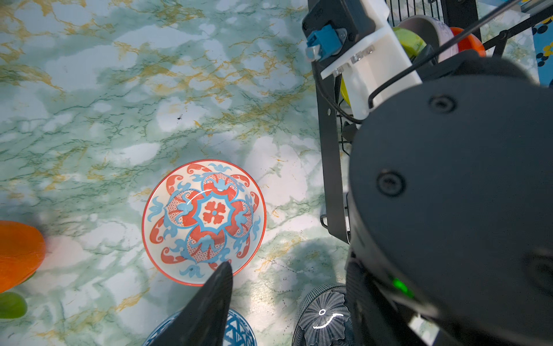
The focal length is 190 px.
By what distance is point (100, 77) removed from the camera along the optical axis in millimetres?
238

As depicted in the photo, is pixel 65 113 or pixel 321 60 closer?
pixel 321 60

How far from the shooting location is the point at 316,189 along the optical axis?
0.30 meters

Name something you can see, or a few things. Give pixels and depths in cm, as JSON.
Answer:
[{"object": "red-blue floral bowl", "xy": [203, 221], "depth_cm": 24.9}]

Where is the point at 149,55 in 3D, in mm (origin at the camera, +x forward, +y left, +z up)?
(253, 179, 132)

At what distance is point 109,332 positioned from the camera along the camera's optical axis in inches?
8.68

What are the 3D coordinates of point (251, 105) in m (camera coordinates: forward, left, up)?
(0.283, 0.050, 0.079)

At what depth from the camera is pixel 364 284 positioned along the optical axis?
7.7 cm

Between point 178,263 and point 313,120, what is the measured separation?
0.25 m

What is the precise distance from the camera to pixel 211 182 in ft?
0.81

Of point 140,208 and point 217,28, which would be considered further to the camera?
point 217,28

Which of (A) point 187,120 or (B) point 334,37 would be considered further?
(A) point 187,120

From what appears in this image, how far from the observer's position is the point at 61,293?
21.4 centimetres

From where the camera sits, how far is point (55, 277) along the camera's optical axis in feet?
0.70

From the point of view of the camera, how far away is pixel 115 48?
244 millimetres

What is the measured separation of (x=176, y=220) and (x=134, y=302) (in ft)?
0.34

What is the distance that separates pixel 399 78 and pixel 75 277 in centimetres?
36.2

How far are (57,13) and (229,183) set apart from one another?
27.7cm
